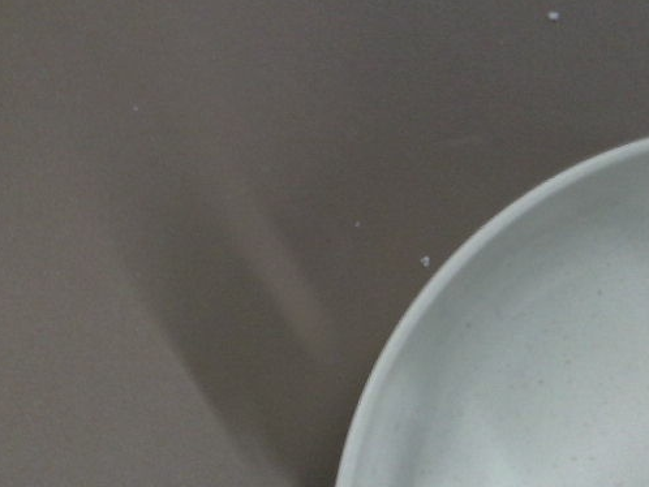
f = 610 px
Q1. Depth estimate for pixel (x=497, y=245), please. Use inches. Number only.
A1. 6.0

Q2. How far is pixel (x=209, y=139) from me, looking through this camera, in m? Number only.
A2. 0.149

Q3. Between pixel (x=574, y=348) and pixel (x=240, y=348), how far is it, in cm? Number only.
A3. 8.6

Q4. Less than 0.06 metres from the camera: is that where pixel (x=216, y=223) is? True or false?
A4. False.

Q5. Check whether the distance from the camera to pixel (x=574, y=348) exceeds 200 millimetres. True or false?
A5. False.

